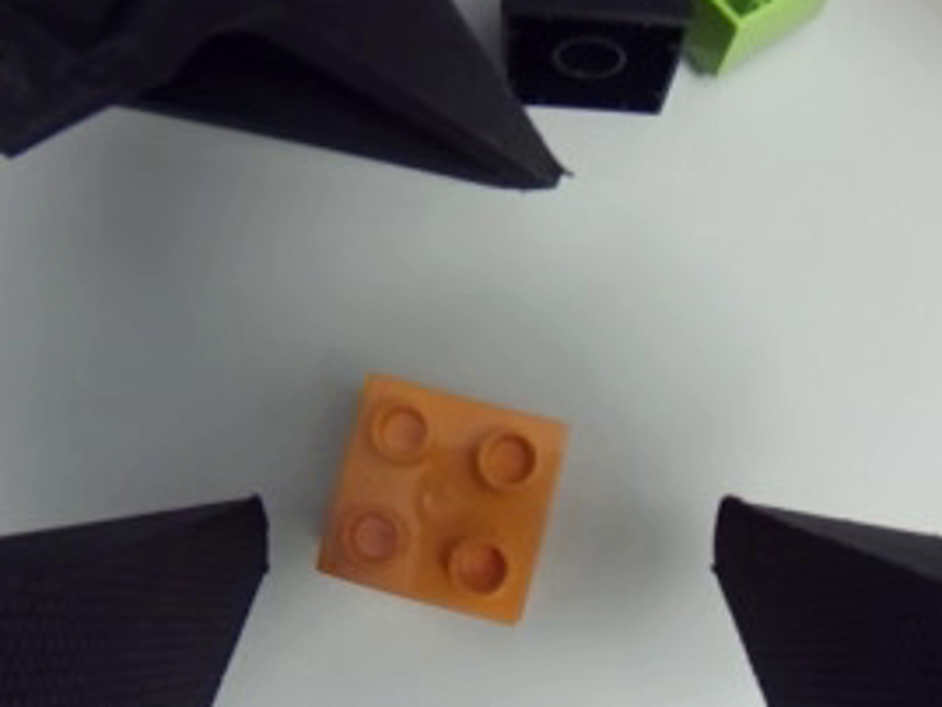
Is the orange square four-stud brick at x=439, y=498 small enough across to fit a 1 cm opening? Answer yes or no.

no

